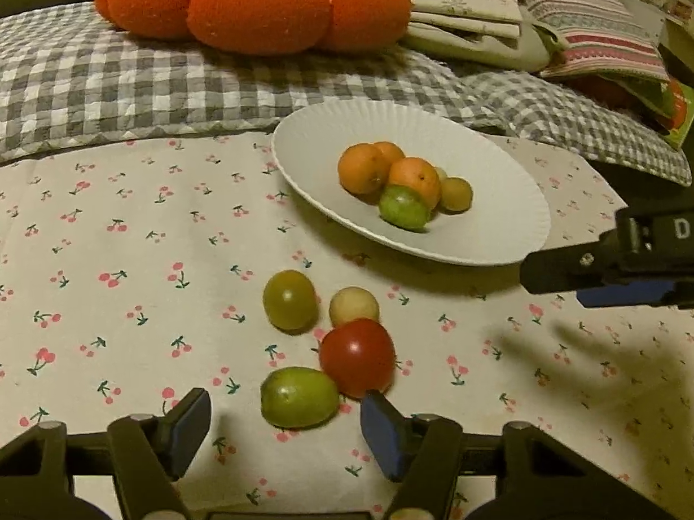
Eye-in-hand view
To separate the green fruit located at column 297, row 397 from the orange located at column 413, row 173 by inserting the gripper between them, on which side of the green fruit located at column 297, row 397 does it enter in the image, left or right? Right.
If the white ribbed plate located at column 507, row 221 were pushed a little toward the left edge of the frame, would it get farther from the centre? No.
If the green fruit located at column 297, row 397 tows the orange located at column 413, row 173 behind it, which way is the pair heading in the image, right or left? Left.
